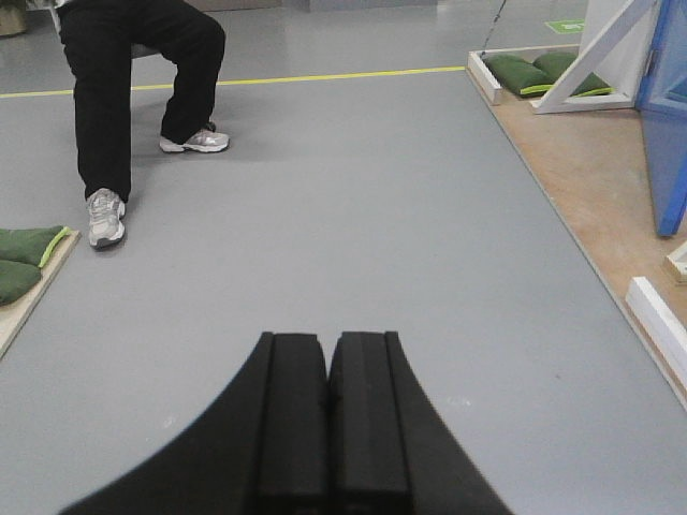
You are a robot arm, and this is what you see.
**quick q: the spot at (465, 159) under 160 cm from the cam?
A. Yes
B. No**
B

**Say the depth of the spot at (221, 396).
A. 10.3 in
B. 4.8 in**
B

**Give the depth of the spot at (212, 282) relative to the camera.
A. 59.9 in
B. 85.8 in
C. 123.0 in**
A

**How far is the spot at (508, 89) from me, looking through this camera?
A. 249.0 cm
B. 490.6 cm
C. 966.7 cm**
A

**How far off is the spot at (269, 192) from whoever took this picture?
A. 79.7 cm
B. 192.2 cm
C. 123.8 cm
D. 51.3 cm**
B

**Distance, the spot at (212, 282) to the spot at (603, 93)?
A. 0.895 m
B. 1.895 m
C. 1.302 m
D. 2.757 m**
B

